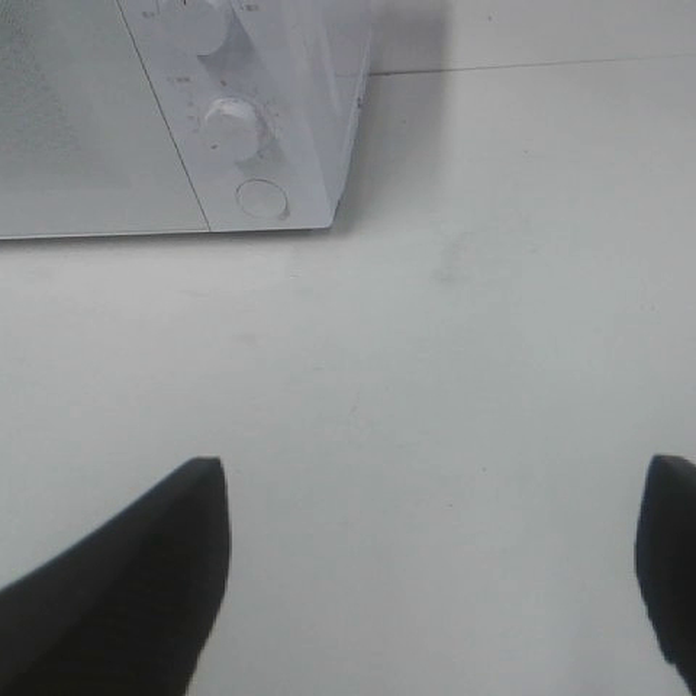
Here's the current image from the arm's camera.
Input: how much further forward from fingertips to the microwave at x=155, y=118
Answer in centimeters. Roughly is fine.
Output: About 39 centimeters.
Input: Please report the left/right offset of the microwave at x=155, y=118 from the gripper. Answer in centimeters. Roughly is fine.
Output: Left 17 centimeters.
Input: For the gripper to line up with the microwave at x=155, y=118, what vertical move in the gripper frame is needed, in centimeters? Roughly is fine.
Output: Up 3 centimeters.
